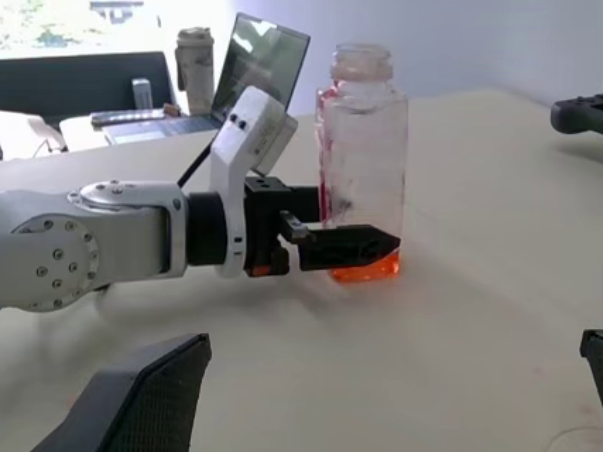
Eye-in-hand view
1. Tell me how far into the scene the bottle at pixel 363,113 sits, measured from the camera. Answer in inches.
around 14.0 in
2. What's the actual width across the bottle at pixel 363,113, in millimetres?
around 59 mm
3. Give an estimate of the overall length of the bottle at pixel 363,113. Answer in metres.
around 0.117 m
